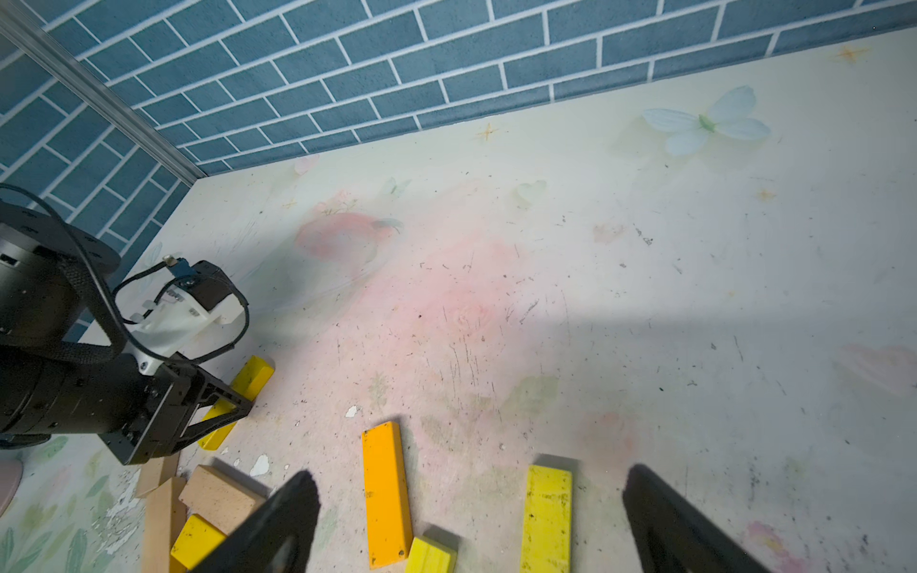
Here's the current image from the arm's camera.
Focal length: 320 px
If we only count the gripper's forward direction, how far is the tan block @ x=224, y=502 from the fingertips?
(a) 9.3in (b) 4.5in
b
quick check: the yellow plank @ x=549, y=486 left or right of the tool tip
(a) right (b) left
a
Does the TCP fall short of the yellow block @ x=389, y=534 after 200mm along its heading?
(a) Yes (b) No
b
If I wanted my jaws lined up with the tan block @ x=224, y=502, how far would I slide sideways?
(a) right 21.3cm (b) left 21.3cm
b
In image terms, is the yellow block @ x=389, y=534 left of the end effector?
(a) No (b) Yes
b
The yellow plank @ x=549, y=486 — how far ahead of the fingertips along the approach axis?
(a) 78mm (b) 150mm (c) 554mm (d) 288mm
a
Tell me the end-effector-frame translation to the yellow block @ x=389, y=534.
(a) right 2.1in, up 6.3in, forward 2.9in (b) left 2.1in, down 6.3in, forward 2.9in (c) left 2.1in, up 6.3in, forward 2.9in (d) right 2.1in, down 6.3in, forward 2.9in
b
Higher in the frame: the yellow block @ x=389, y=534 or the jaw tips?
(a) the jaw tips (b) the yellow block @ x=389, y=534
a
